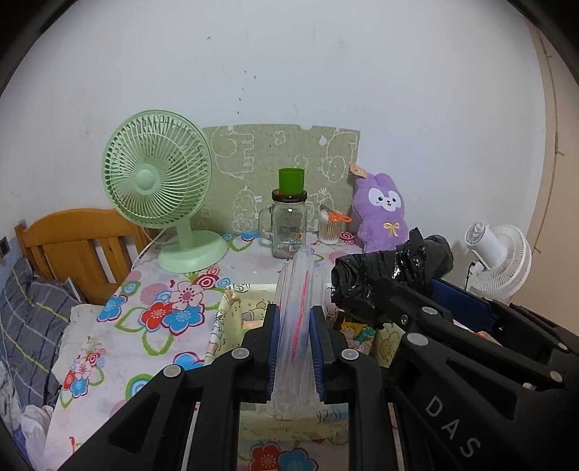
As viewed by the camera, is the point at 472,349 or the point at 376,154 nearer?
the point at 472,349

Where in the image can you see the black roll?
[391,275]

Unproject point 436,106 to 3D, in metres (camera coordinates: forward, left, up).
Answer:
(0.439, -0.418, 0.425)

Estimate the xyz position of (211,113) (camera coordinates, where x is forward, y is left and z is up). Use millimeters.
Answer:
(431, 193, 335)

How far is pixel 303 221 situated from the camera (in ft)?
1.497

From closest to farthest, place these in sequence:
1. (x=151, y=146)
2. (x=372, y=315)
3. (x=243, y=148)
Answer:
(x=372, y=315), (x=151, y=146), (x=243, y=148)

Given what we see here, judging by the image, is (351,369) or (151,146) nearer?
(351,369)

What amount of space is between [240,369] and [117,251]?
71.6 cm

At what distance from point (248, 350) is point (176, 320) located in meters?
0.298

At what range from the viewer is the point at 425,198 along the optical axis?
23.11 inches

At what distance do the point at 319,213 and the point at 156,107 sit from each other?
1.688ft

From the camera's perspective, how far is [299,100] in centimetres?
43.7

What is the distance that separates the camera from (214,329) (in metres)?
0.189

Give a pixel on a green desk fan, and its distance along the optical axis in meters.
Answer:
[159, 191], 0.301 meters

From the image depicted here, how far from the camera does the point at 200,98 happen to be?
40.6 cm

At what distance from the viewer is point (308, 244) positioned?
21.39 inches

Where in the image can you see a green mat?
(282, 163)

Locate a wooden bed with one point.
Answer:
(72, 246)

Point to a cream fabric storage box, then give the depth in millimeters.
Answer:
[231, 322], 229 millimeters

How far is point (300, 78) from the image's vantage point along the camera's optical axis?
407 mm

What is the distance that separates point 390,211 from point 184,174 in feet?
1.420

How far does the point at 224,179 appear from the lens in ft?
1.713
